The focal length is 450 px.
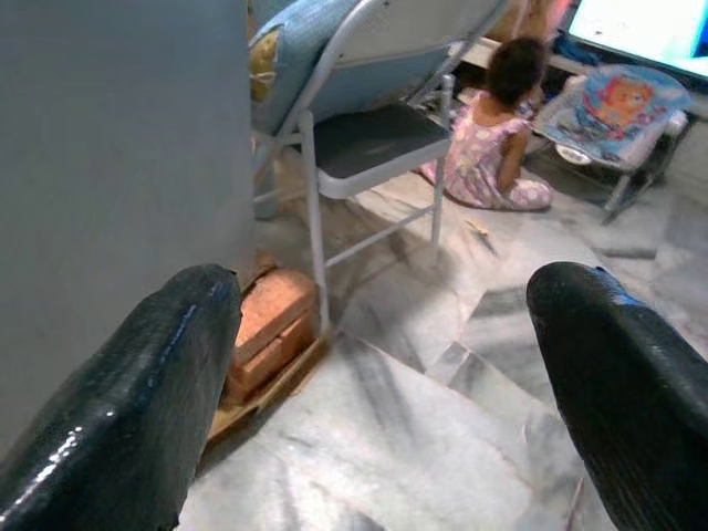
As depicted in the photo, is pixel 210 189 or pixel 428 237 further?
pixel 428 237

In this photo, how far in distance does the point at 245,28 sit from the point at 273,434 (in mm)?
686

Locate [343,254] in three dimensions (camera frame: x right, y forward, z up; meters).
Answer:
(-0.021, 0.956, 0.015)

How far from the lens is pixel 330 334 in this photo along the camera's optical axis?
103.1 centimetres

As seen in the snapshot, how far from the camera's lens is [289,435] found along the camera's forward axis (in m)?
0.858

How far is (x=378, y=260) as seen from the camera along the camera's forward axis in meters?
1.249

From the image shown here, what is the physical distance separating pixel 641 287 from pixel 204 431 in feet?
4.986

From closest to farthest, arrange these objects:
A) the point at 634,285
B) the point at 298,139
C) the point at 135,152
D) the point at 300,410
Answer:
the point at 135,152
the point at 298,139
the point at 300,410
the point at 634,285

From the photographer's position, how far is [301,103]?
72.4cm

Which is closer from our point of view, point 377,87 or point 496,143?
point 377,87

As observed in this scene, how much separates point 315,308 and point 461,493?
450 millimetres

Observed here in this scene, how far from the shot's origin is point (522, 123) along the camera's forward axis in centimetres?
132.7

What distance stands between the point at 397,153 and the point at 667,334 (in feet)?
2.821

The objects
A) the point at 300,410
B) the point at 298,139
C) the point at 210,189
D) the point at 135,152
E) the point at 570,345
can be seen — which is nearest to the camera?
the point at 570,345

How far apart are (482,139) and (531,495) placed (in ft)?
3.139

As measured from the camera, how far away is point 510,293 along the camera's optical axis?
4.018 feet

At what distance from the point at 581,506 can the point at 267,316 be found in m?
0.683

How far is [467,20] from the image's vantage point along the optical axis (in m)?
0.809

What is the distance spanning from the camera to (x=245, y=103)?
604mm

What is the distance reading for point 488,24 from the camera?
86.6 cm

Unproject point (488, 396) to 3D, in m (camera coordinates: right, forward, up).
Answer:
(0.295, 0.979, -0.293)

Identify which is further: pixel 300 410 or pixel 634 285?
pixel 634 285

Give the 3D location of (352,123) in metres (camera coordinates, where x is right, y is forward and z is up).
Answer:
(-0.002, 0.936, 0.289)
